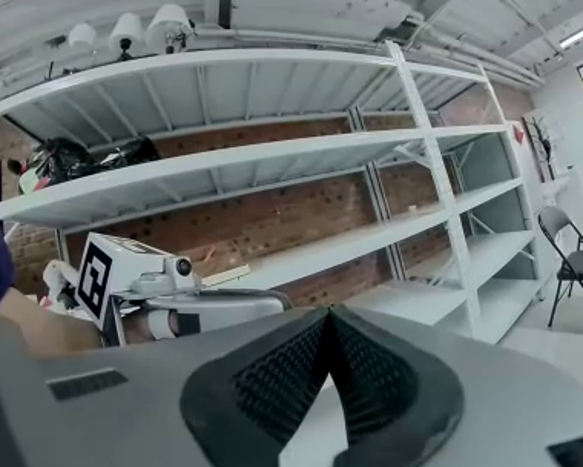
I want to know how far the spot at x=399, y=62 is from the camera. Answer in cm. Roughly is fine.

90 cm

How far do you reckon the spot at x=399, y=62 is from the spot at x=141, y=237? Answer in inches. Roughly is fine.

65 in

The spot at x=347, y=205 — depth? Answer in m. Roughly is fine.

1.49 m

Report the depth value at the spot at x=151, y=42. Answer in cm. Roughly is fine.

74 cm

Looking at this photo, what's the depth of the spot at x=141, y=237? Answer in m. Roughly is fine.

1.20 m

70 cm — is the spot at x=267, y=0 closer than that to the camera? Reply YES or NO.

NO

